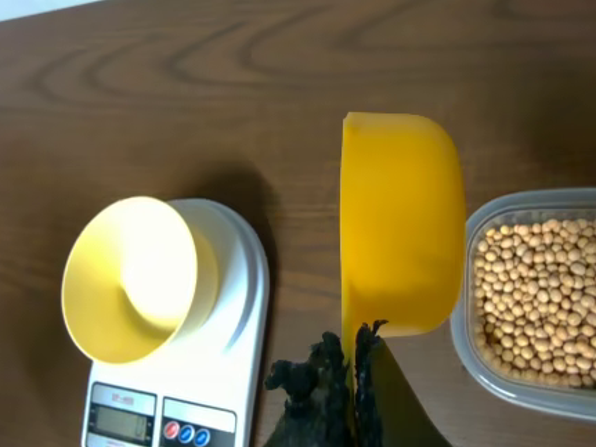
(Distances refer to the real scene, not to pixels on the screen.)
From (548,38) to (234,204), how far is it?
0.969ft

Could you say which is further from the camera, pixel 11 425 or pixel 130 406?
pixel 11 425

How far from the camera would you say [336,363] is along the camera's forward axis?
0.088 m

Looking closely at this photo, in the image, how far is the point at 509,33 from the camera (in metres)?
0.349

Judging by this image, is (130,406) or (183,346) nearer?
(183,346)

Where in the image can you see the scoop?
(400,219)

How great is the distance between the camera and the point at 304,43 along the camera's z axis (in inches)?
16.68

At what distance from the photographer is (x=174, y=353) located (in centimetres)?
36.0

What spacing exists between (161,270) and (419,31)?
298mm

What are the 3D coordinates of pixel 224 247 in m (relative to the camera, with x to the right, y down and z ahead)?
(-0.056, 0.018, 0.355)

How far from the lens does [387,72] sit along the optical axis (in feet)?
1.256

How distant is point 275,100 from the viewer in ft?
1.380

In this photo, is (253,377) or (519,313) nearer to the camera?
(519,313)

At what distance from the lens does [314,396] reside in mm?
75

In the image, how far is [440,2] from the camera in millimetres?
380

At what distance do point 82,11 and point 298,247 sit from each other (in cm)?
42.3

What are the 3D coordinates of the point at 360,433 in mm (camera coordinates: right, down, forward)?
(9, 30, 64)

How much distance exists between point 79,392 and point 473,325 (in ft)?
1.176
